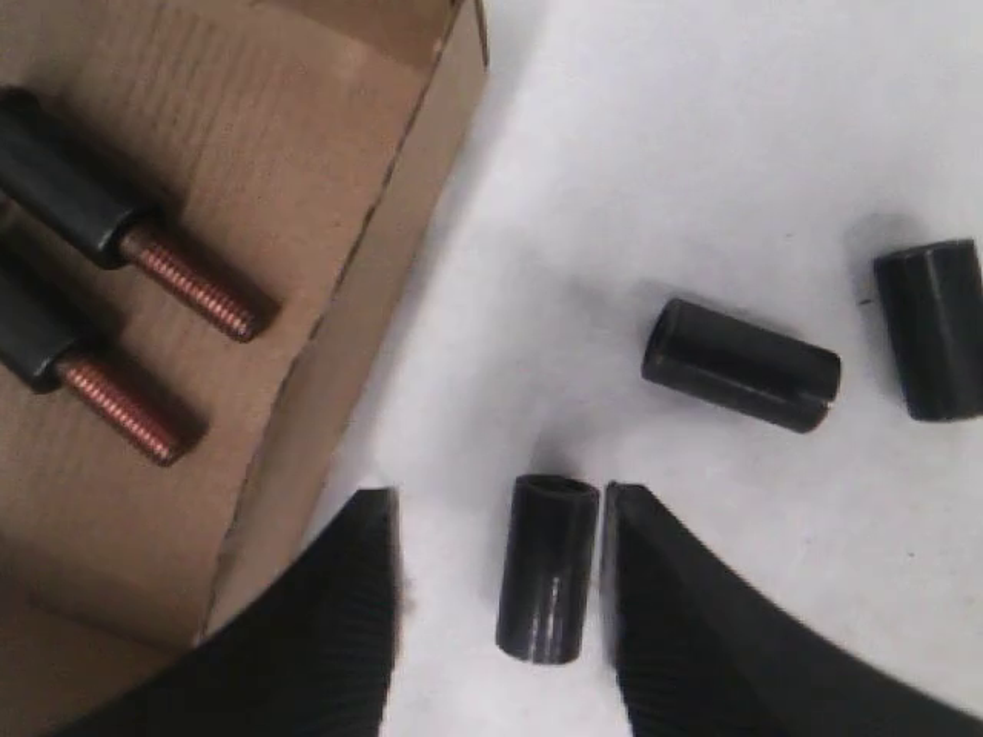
Looking at the black sleeve at (549, 568) and the cardboard box at (330, 330), what sits nearer the lens is the cardboard box.
End to end, the black sleeve at (549, 568) spans about 4 centimeters.
